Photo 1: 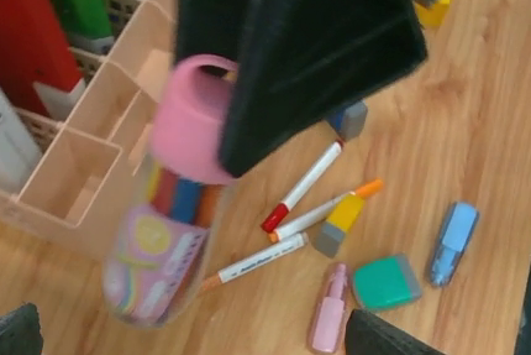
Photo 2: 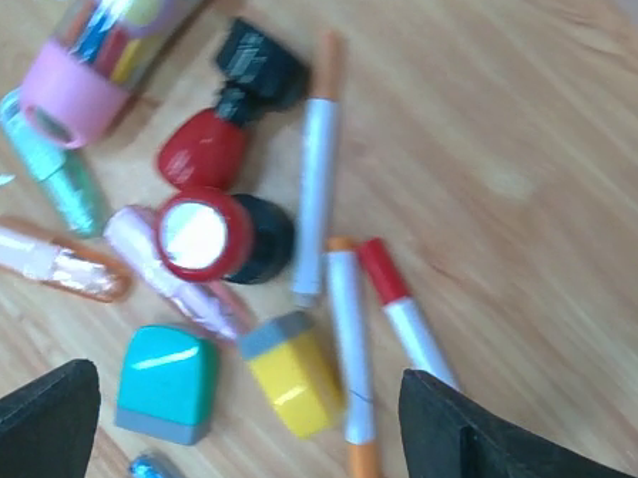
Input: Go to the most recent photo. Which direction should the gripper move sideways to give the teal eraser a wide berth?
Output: Right.
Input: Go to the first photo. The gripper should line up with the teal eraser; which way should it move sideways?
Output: Right.
